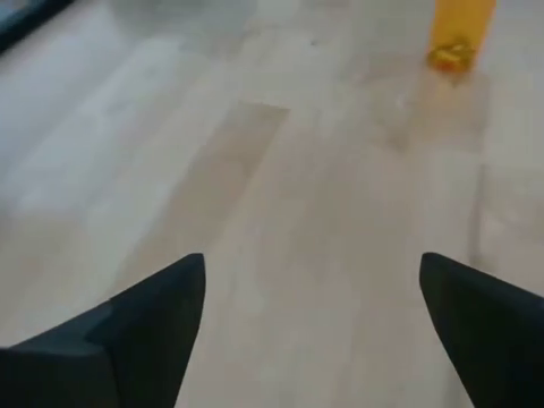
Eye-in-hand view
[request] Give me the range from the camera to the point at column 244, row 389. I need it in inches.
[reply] 6.8 inches
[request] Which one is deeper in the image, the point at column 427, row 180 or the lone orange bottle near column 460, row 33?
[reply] The lone orange bottle near column 460, row 33
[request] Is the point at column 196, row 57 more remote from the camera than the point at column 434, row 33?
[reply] Yes
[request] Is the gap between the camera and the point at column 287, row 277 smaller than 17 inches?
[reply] Yes
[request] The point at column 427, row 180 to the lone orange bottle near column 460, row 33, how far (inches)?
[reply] 4.9 inches
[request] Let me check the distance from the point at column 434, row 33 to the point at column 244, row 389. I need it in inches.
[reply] 11.0 inches
